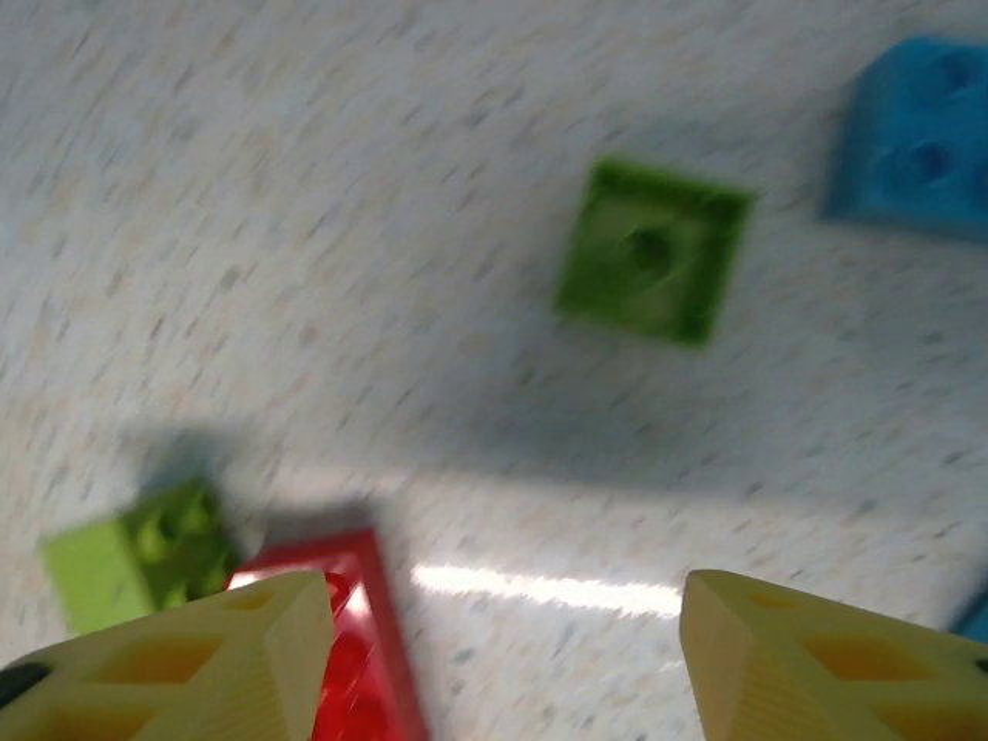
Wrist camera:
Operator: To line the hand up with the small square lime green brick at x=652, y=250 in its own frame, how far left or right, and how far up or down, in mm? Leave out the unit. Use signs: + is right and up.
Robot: (29, 42)
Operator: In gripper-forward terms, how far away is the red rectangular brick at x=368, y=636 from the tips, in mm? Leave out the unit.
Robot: 26
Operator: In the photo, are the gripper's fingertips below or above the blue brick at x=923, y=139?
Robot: Below
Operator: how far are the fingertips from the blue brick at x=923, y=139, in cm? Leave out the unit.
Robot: 11.4
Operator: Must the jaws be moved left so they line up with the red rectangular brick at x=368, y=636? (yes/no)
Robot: Yes
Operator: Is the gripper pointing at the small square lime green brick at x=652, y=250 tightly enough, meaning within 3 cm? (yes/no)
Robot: No
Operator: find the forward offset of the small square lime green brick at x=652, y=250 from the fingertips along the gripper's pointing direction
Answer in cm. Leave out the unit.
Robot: 4.9
